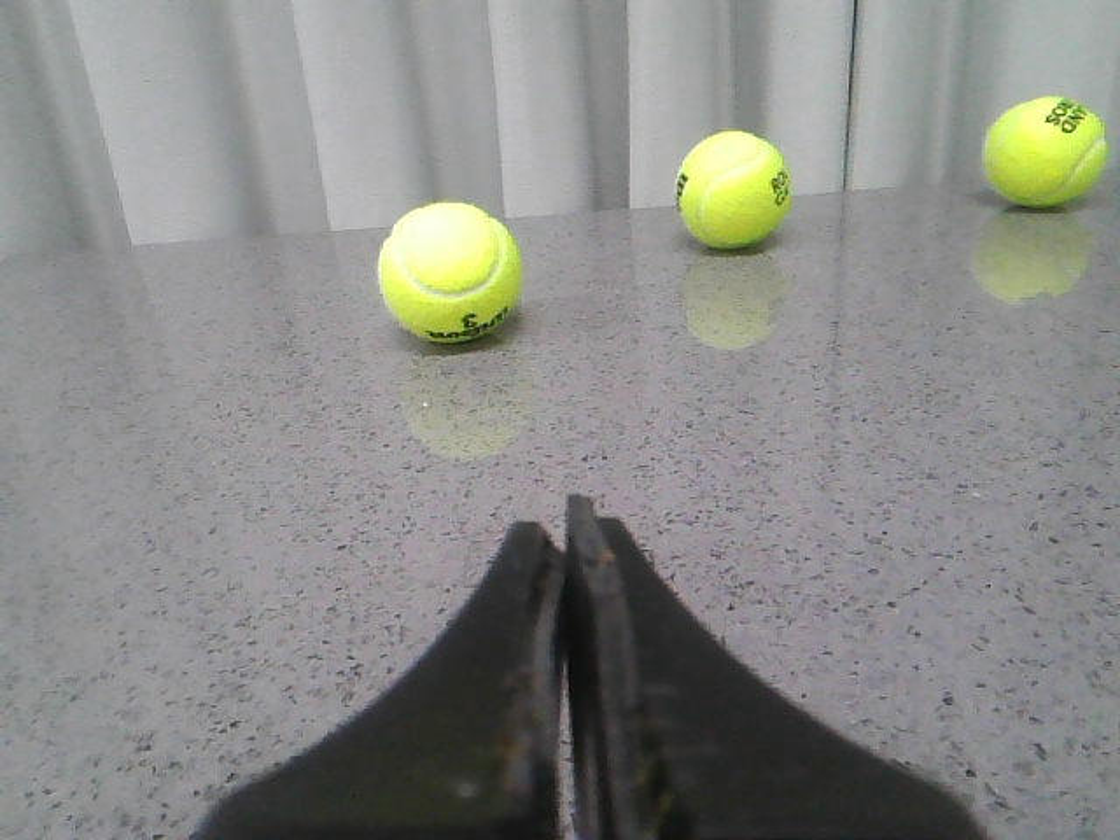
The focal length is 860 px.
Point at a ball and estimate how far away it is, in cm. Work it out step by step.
Location: (448, 263)
Edges: (378, 272), (520, 272)
Apparent span = 520 - 378 = 142 px
Physical span: about 6.6 cm
Depth = focal length * physical span / apparent span = 860 * 6.6 / 142 = 40.0 cm
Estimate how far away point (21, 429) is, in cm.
37.4
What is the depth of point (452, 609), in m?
0.236
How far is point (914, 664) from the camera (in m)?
0.204
